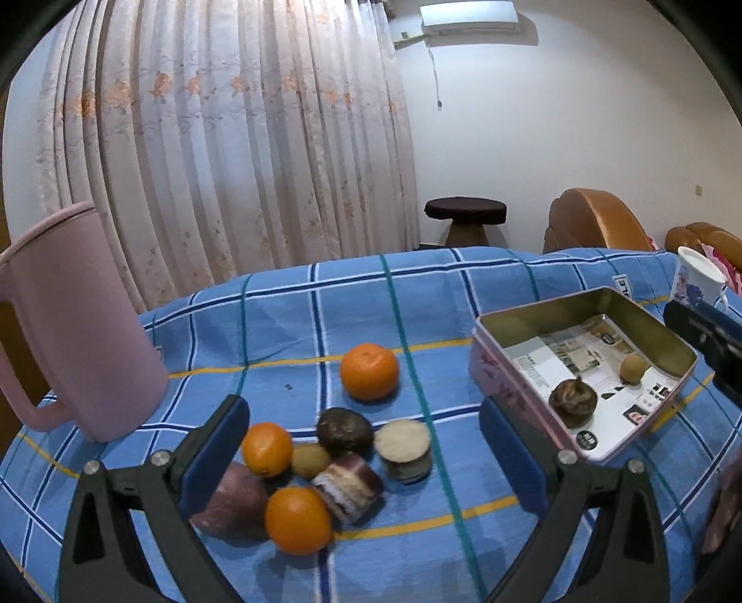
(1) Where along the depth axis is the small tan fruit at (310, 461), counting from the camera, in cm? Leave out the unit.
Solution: 15.4
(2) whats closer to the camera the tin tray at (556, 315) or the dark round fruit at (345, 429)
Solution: dark round fruit
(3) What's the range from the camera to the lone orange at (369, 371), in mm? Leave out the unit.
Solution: 207
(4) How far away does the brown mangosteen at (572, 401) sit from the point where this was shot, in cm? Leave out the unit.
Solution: 15.4
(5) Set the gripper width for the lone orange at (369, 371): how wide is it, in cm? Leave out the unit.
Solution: 4.6
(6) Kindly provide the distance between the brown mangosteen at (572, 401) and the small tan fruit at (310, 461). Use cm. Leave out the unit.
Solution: 18.3
